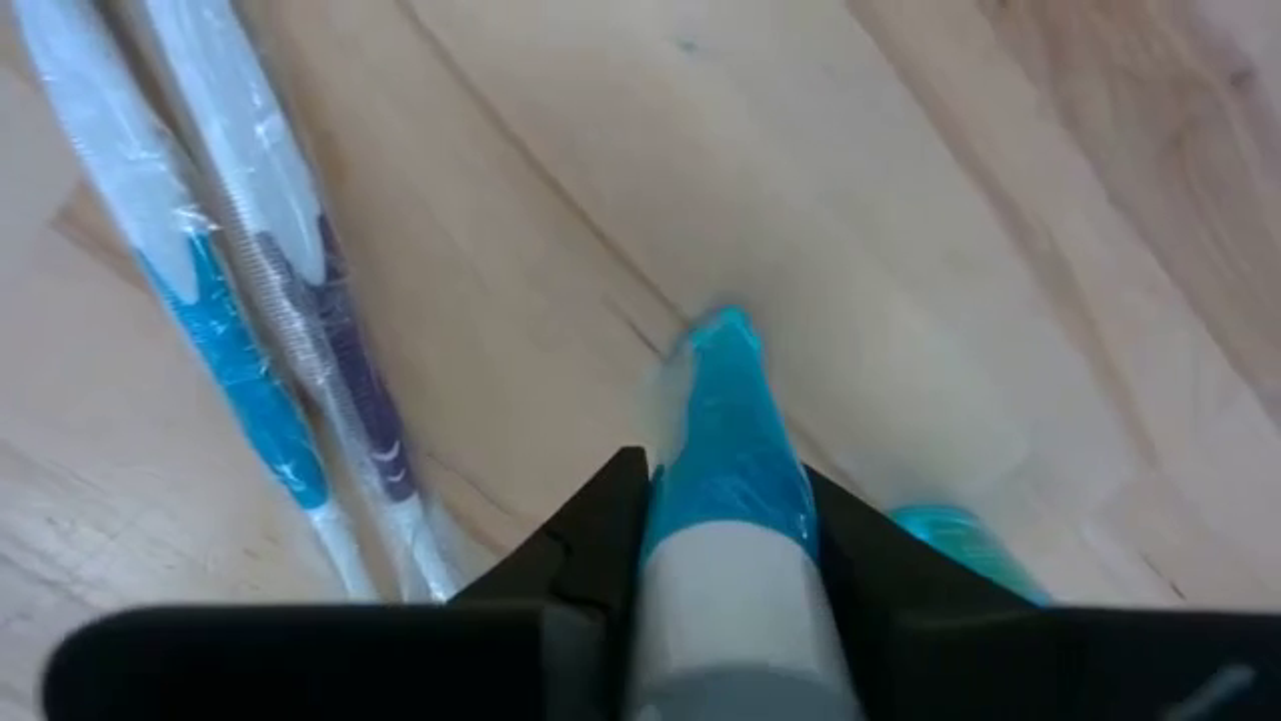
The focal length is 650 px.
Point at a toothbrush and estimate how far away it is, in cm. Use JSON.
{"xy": [287, 259], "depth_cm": 12.2}
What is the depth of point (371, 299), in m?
0.132
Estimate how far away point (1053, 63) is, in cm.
12.2
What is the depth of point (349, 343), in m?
0.129
